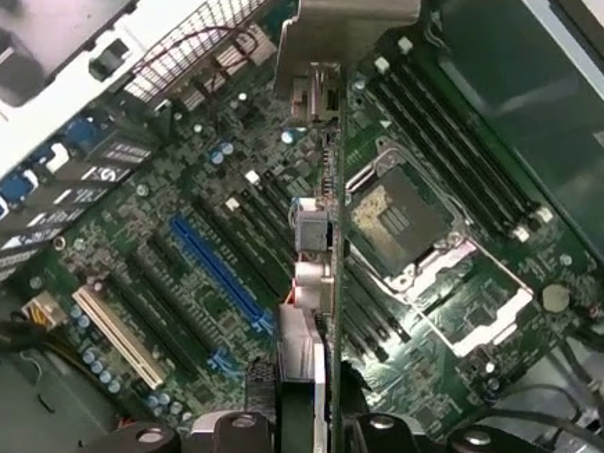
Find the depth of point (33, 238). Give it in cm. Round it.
Somewhere near 33 cm.
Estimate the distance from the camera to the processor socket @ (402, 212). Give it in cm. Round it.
That's 38 cm.
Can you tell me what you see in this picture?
My gripper is holding a circuit board edge-on above a green computer motherboard with a processor socket and several slots, including a blue one.
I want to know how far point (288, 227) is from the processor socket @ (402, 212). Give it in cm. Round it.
Around 8 cm, point to point.
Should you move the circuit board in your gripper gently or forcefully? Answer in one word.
Gently
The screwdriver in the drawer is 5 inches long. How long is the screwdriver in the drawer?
5 inches
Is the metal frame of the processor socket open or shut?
It's open
